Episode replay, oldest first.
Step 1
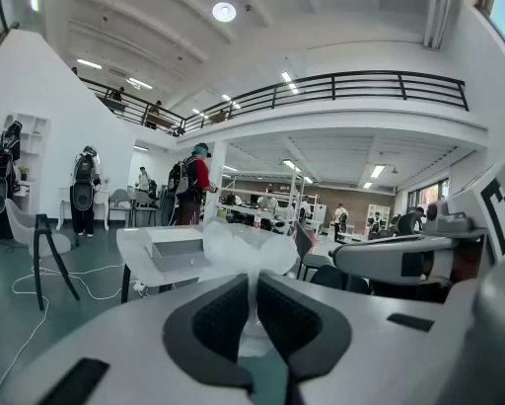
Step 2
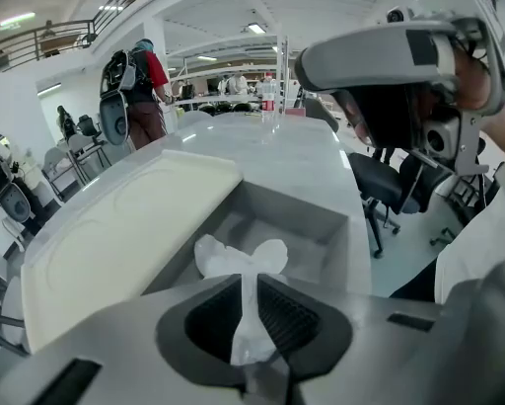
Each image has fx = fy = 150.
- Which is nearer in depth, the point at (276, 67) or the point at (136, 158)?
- the point at (136, 158)
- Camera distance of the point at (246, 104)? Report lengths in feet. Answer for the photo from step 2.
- ~7.3 ft
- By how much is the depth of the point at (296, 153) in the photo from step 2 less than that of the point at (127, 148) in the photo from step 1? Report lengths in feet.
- 7.3 ft
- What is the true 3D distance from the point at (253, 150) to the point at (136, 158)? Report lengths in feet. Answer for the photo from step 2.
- ~1.3 ft
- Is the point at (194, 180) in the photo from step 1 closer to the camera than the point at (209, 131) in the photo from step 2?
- no
